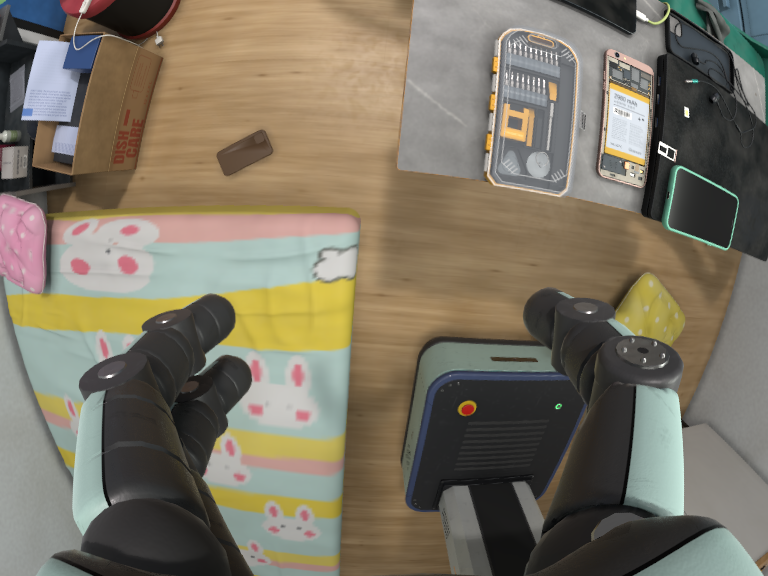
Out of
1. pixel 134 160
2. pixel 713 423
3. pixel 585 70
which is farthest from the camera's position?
pixel 713 423

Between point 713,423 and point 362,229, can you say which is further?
point 713,423

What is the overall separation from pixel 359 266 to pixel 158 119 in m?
0.752

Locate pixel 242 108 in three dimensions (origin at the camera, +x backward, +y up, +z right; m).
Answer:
(-0.849, 0.487, -0.384)

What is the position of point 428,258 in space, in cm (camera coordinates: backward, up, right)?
(-100.3, 8.2, 12.4)

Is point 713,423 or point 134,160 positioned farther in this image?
point 713,423

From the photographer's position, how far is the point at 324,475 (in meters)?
0.897

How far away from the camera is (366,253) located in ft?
3.257

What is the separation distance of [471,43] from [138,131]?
980 millimetres

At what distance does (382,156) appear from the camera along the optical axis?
0.910 meters

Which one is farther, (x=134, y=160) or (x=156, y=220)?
(x=134, y=160)

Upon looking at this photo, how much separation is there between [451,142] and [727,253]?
1.546 meters

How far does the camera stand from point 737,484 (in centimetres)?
74.5

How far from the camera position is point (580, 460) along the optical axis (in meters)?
0.060

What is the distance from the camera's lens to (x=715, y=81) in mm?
280

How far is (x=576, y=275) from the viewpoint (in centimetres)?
103.5

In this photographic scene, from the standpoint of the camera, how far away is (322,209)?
76.8 centimetres

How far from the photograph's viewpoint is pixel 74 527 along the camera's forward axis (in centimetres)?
89.5

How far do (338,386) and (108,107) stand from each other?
2.986 ft

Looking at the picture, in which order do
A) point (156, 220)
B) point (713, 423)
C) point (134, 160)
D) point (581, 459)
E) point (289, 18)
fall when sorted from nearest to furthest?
point (581, 459)
point (156, 220)
point (289, 18)
point (134, 160)
point (713, 423)

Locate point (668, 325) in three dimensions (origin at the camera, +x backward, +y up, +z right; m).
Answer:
(-1.023, -0.135, 1.028)

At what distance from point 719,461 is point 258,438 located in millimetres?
1703

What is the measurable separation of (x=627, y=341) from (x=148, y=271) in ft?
2.818
